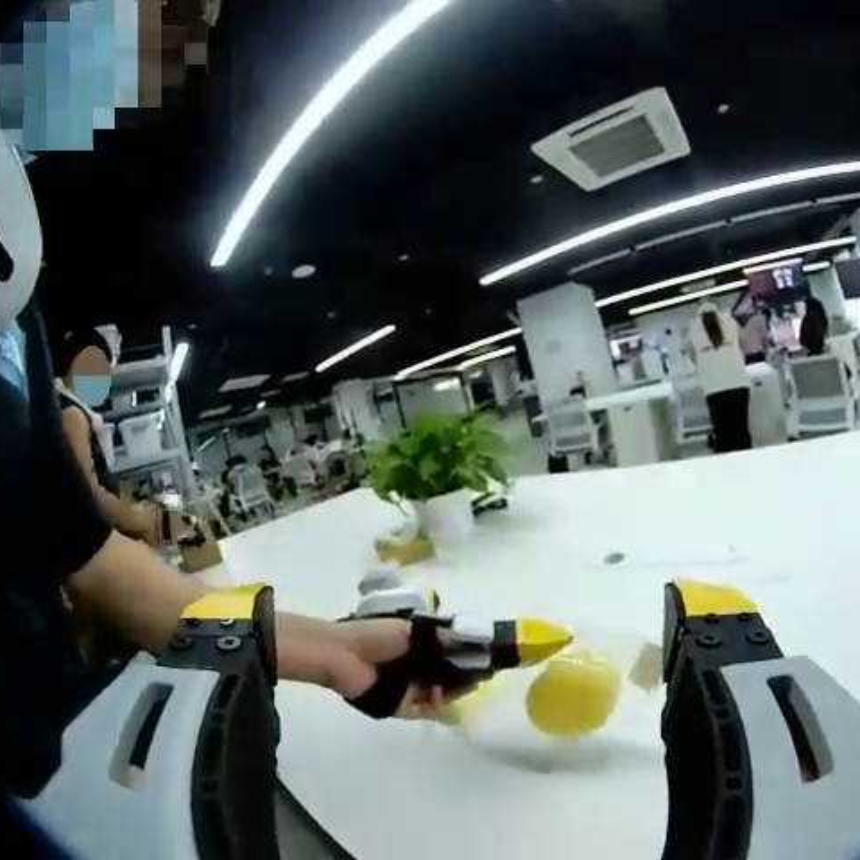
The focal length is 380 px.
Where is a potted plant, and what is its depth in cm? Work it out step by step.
Position in the image: (441, 461)
Edges: (412, 502), (482, 416)
Size in pixels = √((482 − 412)² + (502 − 416)²) = 111 px
True size ≈ 27.4 cm
Distance from the camera = focal length × true size ÷ size in pixels = 380 × 27.4 ÷ 111 = 93.8 cm
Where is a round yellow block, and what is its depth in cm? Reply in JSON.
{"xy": [574, 697], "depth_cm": 22.6}
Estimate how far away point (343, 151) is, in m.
1.85
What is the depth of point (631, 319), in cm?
579.5
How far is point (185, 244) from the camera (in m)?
2.07
